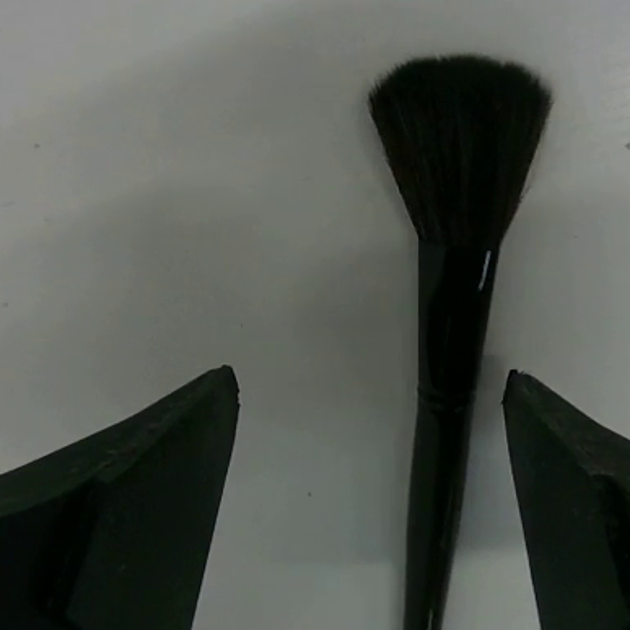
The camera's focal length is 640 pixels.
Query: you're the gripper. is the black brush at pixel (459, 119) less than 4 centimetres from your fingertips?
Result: No.
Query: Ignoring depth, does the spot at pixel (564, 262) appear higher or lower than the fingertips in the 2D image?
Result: Higher.
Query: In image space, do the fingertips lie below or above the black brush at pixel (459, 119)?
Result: Below.
